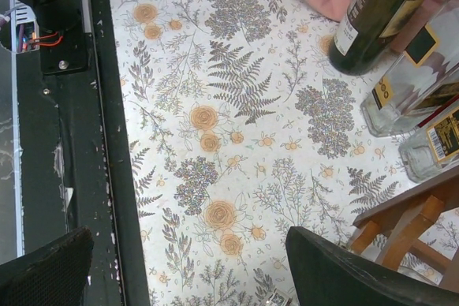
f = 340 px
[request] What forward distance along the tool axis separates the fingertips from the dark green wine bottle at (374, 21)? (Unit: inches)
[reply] 13.7
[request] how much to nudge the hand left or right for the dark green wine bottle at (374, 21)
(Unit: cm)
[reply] right 22.5
